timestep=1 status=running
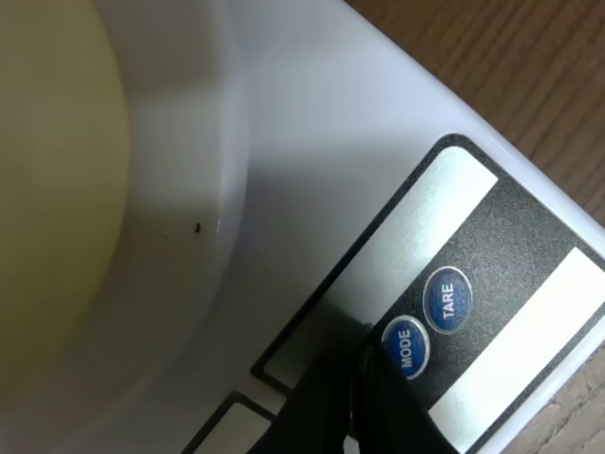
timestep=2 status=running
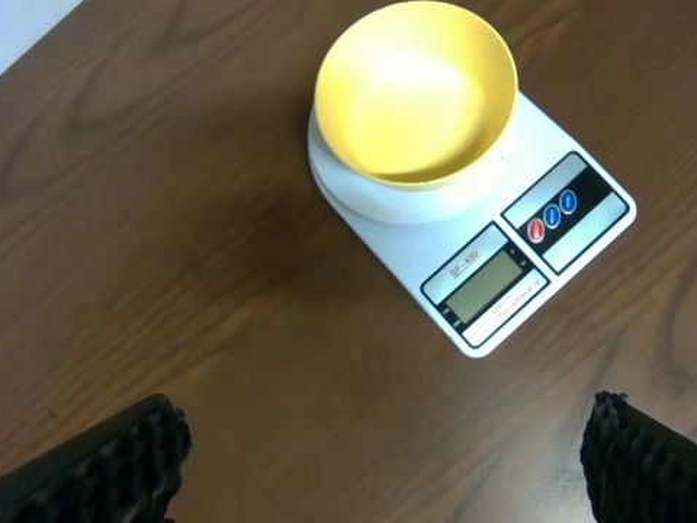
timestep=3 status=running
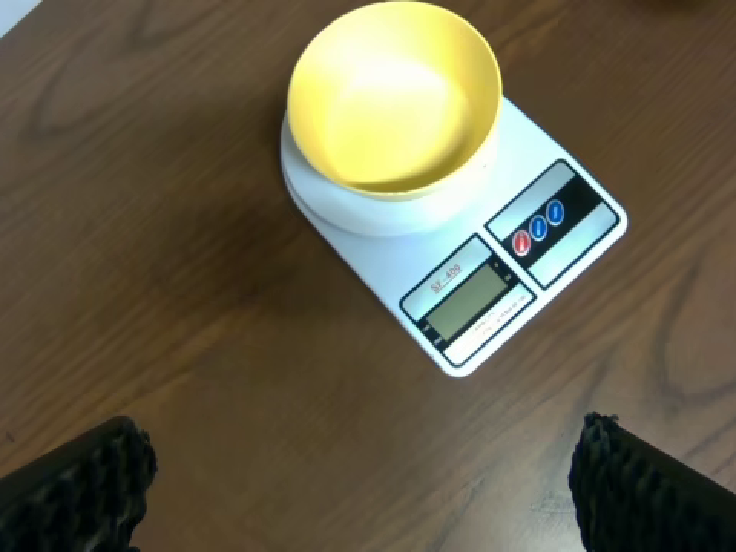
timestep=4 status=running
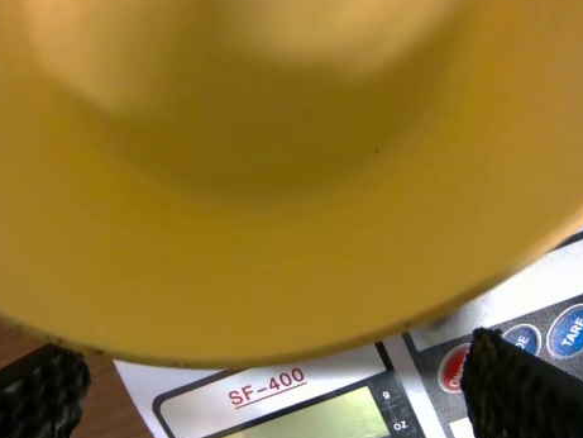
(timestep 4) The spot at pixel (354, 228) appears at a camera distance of 2.4 in.
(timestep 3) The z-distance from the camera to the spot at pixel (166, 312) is 14.1 in.
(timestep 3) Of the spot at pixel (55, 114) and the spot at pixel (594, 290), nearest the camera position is the spot at pixel (594, 290).
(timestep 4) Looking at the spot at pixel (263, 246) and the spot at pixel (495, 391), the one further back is the spot at pixel (495, 391).
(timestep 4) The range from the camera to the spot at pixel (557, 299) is 4.1 in.
